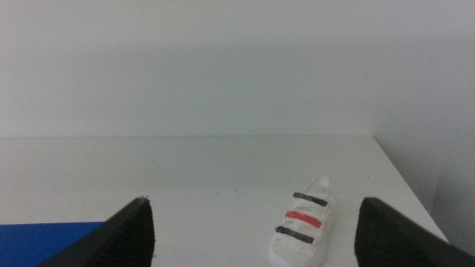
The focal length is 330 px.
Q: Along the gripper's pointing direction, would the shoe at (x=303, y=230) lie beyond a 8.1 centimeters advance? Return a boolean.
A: true
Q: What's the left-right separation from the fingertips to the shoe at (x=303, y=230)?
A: Roughly 6.0 centimeters right for the shoe at (x=303, y=230).
